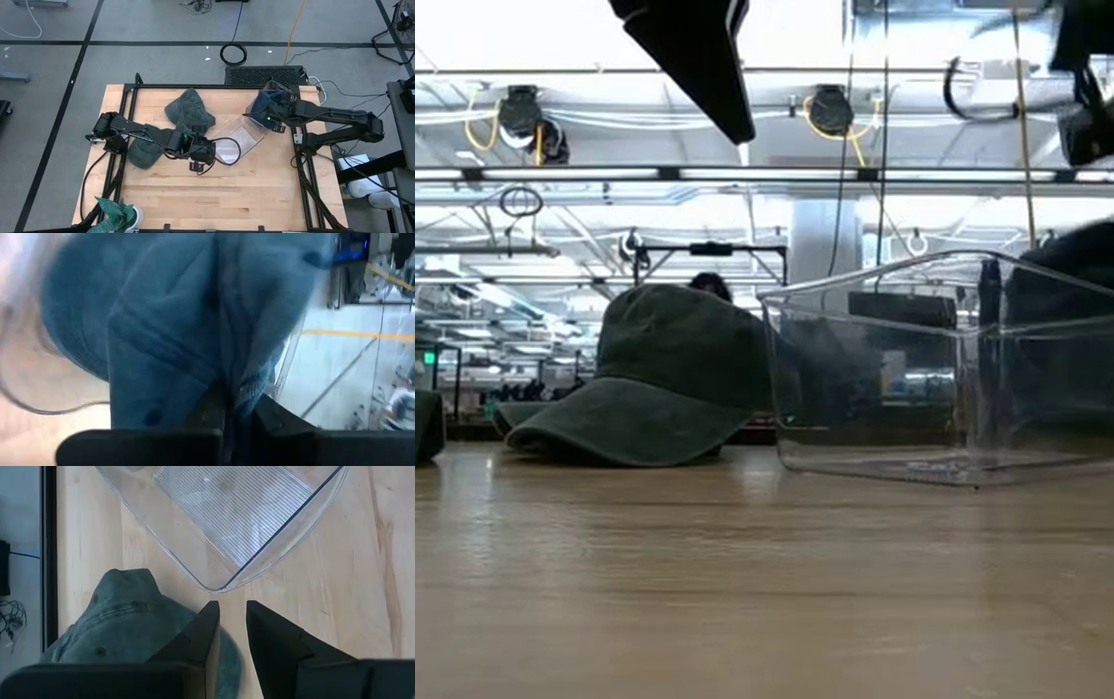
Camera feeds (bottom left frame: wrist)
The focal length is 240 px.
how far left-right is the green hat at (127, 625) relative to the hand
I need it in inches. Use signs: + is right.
-3.5
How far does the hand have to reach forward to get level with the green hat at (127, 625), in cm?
10.5
